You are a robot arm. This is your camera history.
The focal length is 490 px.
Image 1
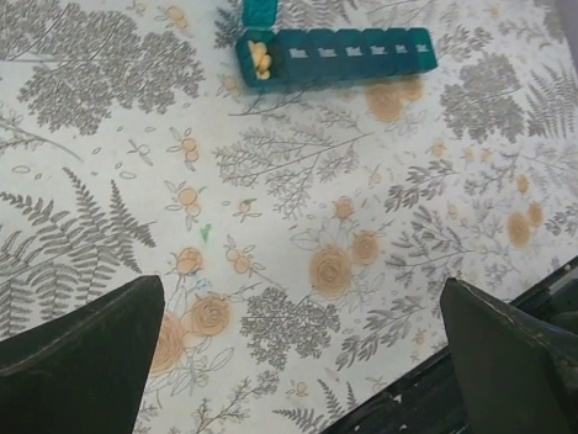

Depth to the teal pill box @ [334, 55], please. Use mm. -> 389mm
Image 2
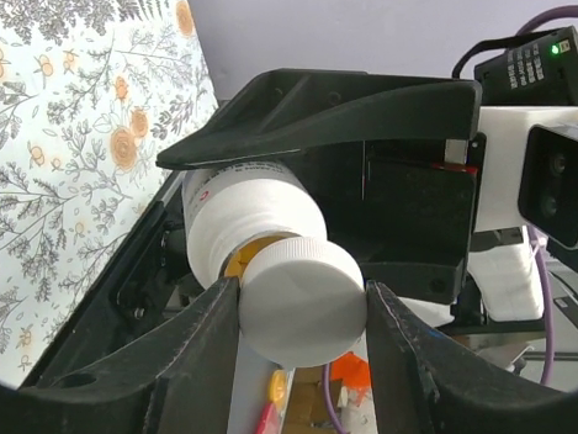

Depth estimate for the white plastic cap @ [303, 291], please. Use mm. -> 137mm
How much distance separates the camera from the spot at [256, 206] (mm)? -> 159mm
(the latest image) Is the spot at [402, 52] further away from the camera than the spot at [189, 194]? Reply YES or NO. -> YES
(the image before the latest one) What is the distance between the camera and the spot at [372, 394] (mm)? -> 387mm
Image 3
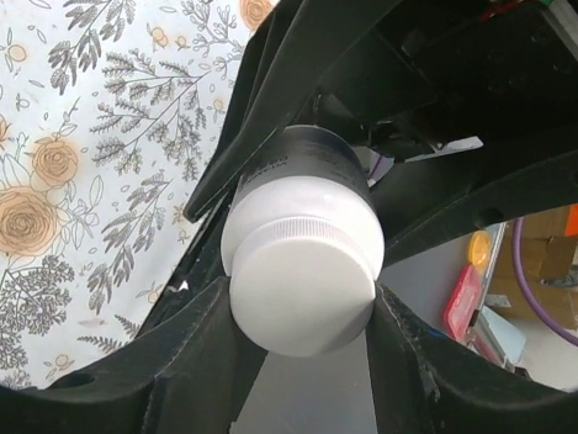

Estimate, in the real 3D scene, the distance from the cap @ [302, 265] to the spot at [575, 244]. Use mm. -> 2237mm
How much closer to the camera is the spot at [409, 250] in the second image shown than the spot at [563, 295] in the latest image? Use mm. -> 1736mm
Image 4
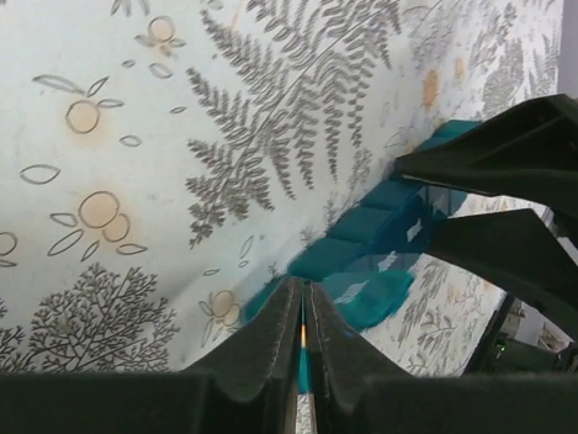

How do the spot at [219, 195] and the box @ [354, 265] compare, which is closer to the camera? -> The spot at [219, 195]
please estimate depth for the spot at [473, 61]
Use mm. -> 322mm
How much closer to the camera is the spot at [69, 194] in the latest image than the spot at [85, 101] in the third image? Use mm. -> 194mm
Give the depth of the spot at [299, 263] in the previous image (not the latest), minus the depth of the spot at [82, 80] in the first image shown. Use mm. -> -185mm
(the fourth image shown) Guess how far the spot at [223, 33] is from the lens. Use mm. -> 153mm
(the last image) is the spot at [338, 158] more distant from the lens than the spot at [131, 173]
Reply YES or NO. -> YES
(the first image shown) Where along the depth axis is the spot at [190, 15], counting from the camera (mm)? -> 355mm
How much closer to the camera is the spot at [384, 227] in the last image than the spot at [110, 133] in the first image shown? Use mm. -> 106mm
